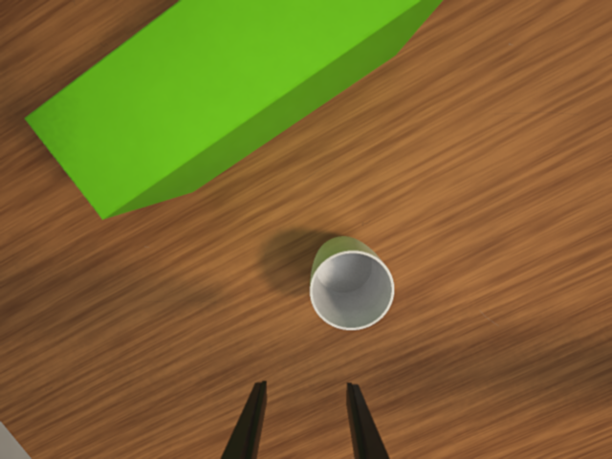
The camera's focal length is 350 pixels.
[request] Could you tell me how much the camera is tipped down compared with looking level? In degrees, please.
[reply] approximately 78 deg
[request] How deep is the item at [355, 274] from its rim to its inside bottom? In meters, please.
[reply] approximately 0.041 m
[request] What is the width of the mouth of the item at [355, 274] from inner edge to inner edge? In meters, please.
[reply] approximately 0.040 m
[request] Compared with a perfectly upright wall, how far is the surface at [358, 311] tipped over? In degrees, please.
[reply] approximately 3 deg
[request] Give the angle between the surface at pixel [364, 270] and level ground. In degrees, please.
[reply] approximately 0 deg
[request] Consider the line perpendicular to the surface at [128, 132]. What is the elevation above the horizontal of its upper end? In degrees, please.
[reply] approximately 90 deg
